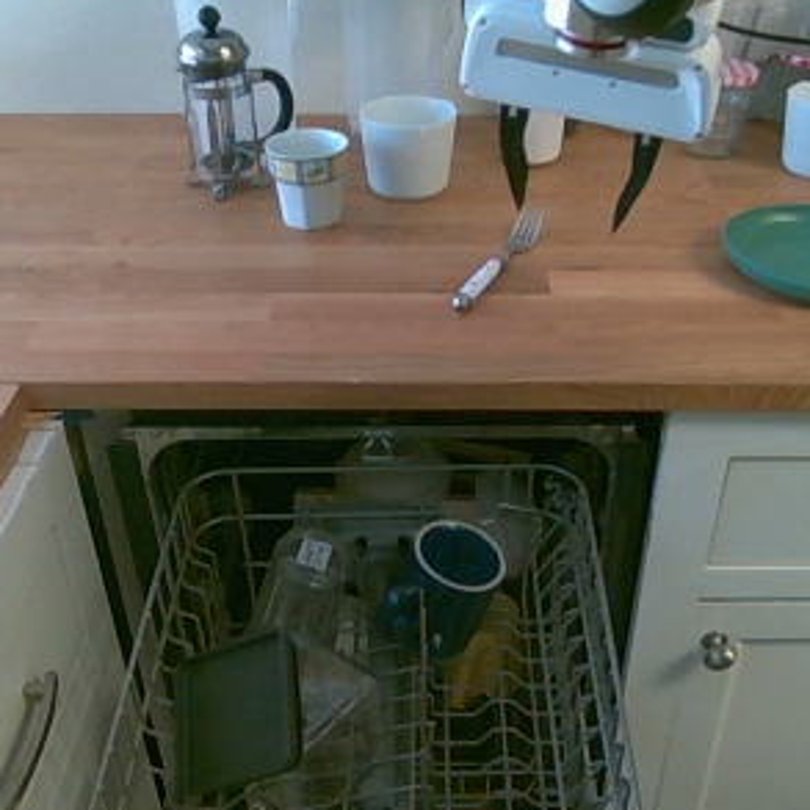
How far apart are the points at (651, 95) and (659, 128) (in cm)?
2.7
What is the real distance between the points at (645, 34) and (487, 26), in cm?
20.4
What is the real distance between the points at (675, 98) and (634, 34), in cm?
16.5
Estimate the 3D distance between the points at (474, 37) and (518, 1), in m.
0.042
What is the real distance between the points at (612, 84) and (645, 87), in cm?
2.5
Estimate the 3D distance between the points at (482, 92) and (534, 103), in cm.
4.4
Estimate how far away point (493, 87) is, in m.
0.859
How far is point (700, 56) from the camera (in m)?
0.778
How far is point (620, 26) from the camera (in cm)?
65.3
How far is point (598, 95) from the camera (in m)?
0.832
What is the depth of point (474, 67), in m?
0.854
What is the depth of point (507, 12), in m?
0.814
